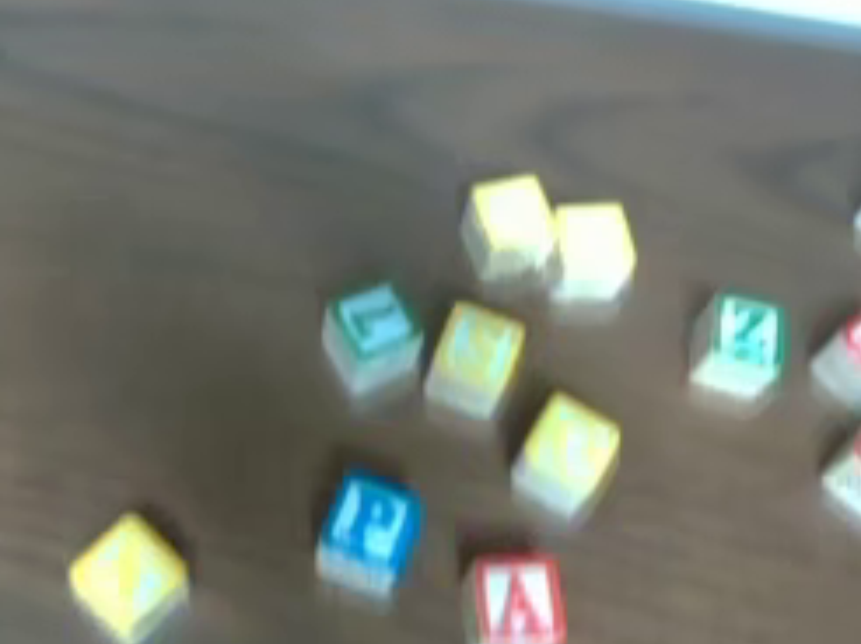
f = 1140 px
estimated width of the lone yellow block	34 millimeters.
